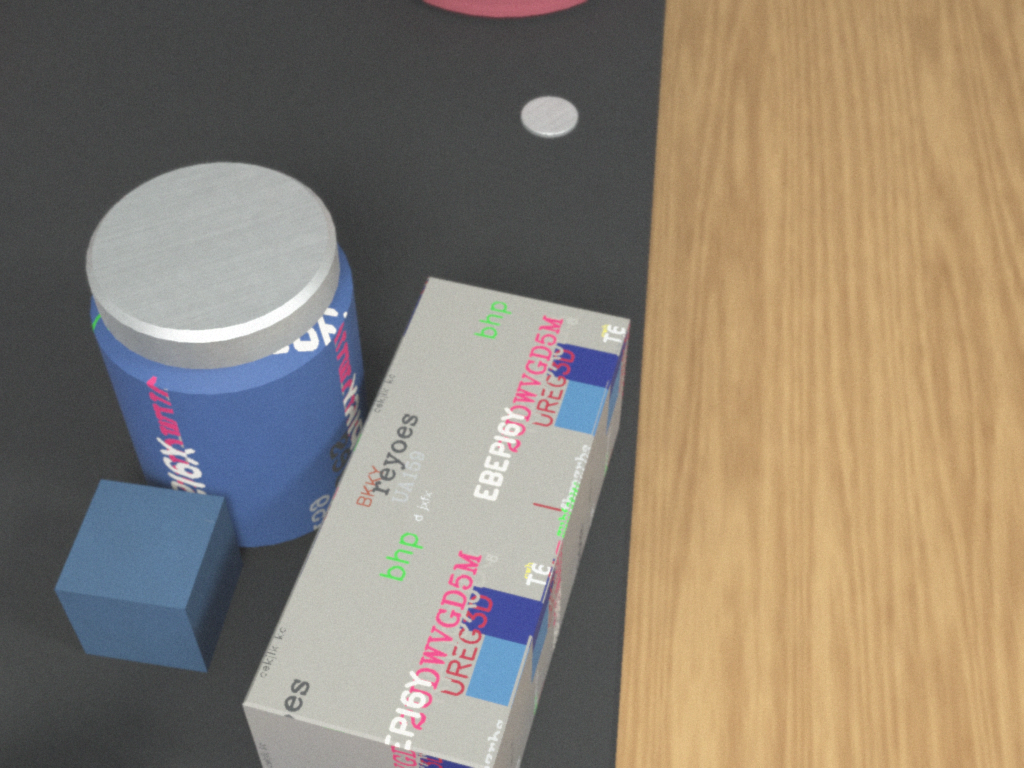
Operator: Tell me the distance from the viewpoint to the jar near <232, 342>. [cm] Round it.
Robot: approx. 36 cm
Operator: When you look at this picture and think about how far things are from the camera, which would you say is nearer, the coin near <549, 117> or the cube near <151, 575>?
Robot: the cube
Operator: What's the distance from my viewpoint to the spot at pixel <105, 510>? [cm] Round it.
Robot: approx. 40 cm
